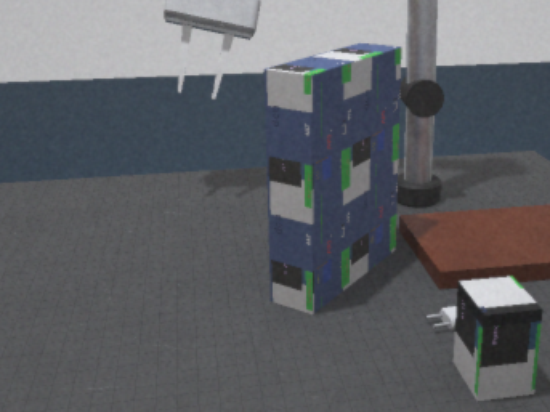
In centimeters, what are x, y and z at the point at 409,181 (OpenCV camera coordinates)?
(20.5, -3.6, 110.7)

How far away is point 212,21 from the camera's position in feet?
3.430

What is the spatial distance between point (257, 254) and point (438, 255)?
236 millimetres

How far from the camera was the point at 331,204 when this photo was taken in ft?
2.636

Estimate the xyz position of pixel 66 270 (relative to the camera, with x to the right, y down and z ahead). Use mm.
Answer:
(-258, 79, 945)

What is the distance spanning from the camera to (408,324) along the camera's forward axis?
793 mm

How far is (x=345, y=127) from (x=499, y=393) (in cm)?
31.4

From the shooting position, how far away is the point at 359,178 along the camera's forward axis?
846 mm

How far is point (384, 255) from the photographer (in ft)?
3.086

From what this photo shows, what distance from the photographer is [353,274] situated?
881mm

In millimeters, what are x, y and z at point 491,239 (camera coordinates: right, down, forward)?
(278, 43, 930)

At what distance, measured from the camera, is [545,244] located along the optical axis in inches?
35.87

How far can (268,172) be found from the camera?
31.18 inches

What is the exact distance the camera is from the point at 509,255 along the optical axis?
88.5cm

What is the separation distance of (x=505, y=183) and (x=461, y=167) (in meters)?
0.103
